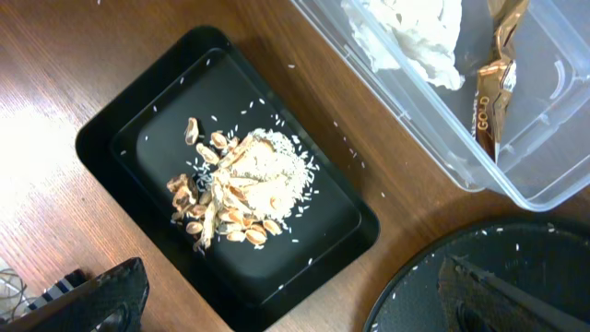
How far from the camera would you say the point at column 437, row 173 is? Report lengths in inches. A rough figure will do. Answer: ~13in
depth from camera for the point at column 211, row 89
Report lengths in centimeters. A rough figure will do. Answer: ~32cm
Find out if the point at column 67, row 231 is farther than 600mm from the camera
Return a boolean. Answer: false
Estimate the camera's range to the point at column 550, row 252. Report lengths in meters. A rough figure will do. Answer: ~0.33m
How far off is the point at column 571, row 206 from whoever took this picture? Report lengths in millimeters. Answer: ~333mm
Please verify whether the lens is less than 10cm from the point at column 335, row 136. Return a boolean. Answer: false
